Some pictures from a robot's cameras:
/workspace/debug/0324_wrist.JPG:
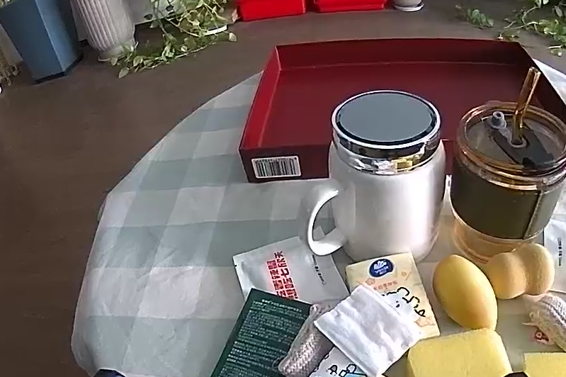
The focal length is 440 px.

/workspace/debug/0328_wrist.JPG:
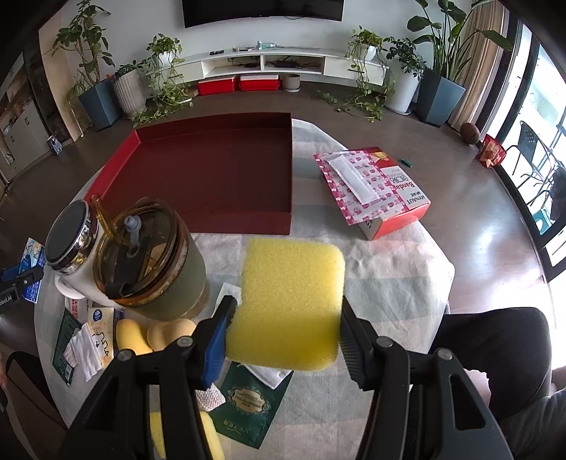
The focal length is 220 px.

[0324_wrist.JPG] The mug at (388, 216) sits 30cm from the camera.
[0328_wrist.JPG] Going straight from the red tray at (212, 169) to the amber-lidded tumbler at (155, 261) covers 24cm.
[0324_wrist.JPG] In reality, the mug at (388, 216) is 8cm wide.
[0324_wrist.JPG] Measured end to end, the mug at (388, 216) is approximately 13cm.
